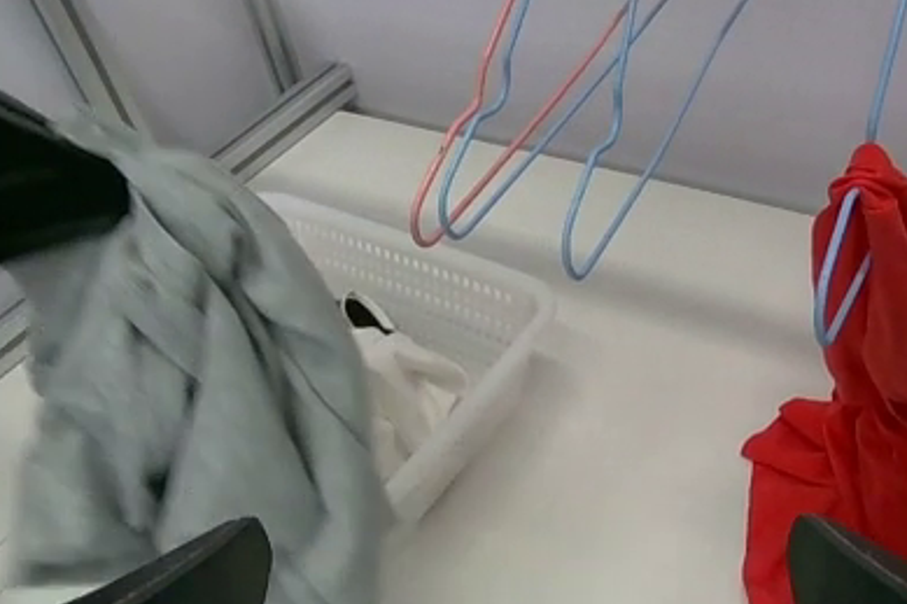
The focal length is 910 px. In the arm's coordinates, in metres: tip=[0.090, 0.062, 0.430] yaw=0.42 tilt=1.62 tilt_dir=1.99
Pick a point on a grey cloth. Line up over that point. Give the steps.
Grey cloth: pixel (199, 383)
Where the gripper would land: below the image
Offset right in the image ≈ -0.137 m
Offset up in the image ≈ 0.153 m
Image right, in the arm's axes = (cos(yaw), sin(yaw)) = (cos(0.42), sin(0.42)) = (0.913, 0.408)
Image up, in the arm's axes = (-sin(yaw), cos(yaw)) = (-0.408, 0.913)
Move = offset right × image right + offset up × image up = -0.137 × (0.913, 0.408) + 0.153 × (-0.408, 0.913) = (-0.188, 0.084) m
Target = tip + move = (0.090, 0.062) + (-0.188, 0.084) = (-0.098, 0.146) m
Length of the move = √((-0.188)² + 0.084²) = 0.206 m
Lined up already (within 0.02 m)? 0.206 ≥ 0.02, so no
